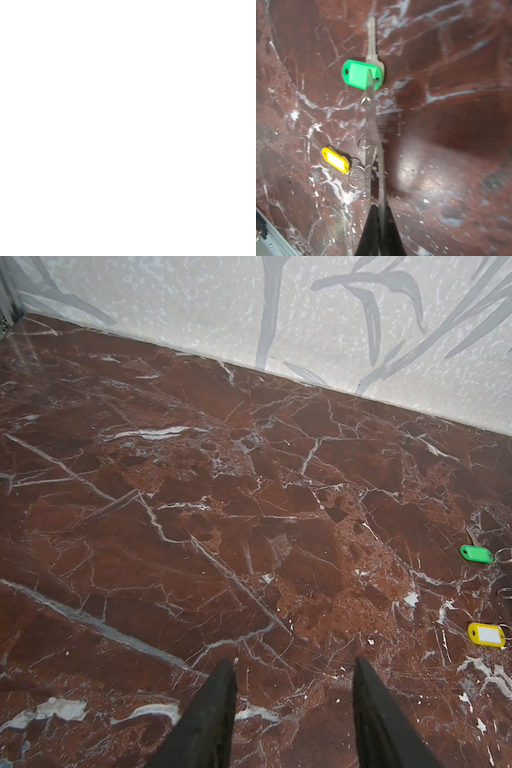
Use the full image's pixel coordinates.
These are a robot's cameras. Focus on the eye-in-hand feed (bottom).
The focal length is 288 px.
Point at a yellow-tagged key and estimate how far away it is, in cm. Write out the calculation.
Position in the image: (487, 634)
Endpoints: (467, 632), (504, 637)
Apparent span = sqrt((504 - 467)**2 + (637 - 632)**2) = 37 px
Actual span ~ 4.6 cm
Distance from the camera = focal length * actual span / apparent span = 288 * 4.6 / 37 = 35.8 cm
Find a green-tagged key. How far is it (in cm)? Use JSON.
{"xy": [477, 554], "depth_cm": 40.3}
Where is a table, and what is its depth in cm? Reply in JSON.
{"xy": [195, 522], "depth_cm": 31.9}
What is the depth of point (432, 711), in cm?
27.9
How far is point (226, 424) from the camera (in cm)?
41.5
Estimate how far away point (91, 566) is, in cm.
26.6
